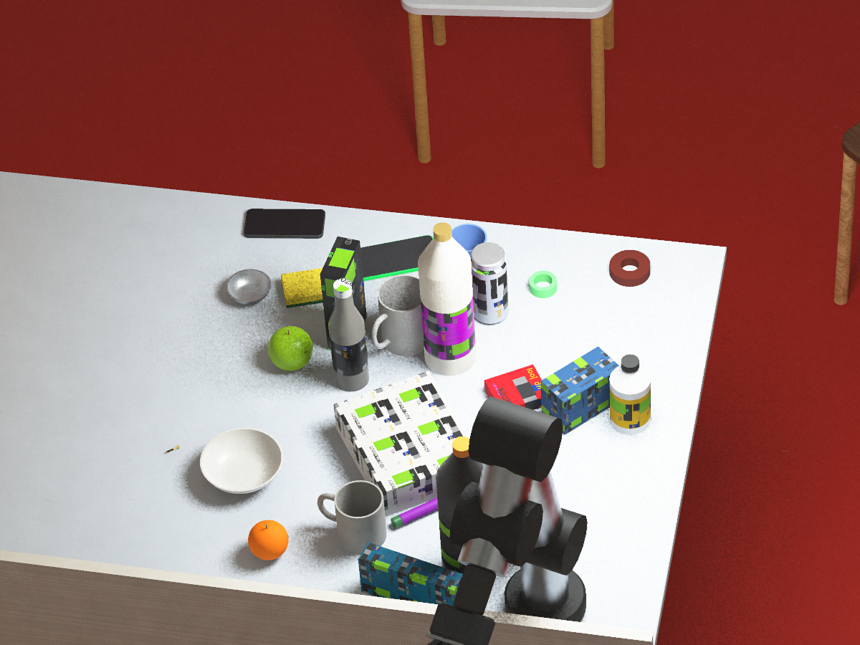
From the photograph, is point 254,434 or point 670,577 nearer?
point 254,434

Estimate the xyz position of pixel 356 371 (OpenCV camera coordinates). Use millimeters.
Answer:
(-124, 83, 5328)

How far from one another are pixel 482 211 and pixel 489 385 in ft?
4.937

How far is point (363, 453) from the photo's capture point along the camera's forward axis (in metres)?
5.186

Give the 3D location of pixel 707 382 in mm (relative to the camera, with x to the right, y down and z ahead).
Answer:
(563, 121, 6426)

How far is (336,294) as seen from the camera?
521.5cm

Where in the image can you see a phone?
(284, 223)

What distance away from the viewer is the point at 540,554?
4856 millimetres

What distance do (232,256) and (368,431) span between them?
1.760 ft

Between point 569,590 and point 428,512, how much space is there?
29.4cm

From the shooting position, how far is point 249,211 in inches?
222.72

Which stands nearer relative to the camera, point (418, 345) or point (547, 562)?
point (547, 562)

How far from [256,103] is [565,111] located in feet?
2.263

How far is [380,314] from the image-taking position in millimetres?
5378

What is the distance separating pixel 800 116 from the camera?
22.774ft

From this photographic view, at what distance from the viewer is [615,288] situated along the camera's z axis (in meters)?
5.496

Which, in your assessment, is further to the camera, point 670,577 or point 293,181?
point 293,181

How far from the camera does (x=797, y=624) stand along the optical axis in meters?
5.998

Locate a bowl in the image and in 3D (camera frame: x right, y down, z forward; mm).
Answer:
[241,460], at (-313, 229, 5264)
